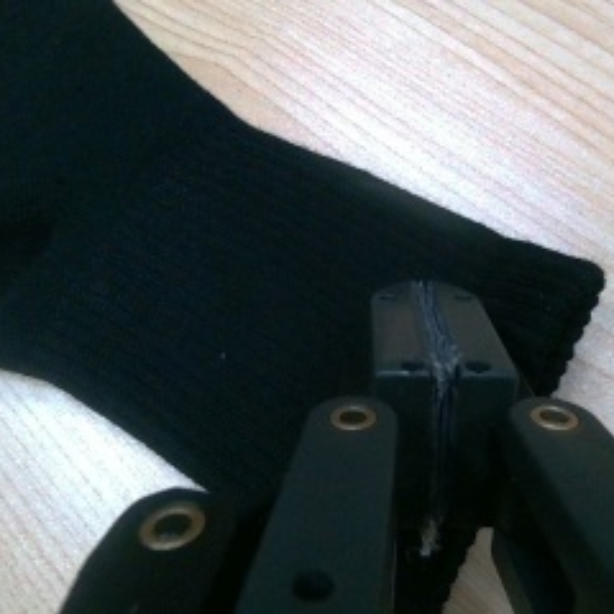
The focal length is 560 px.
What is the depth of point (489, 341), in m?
0.08
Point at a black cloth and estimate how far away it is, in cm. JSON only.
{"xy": [108, 246], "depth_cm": 11.1}
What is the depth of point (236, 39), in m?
0.15
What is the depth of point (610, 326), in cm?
11.3
